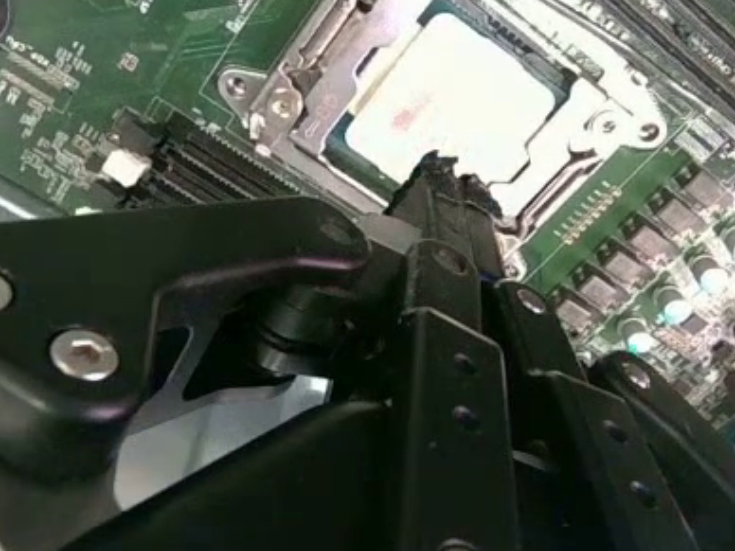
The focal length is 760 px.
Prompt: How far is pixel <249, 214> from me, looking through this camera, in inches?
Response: 4.1 inches, roughly.

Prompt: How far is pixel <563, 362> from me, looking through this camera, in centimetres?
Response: About 10.9 centimetres from the camera.

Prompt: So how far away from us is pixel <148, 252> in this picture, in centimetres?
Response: 8.7 centimetres or so.

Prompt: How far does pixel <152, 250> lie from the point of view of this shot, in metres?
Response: Maybe 0.088 metres.

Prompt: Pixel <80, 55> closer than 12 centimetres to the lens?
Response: No

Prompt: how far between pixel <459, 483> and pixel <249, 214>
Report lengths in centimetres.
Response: Around 4.9 centimetres, point to point.

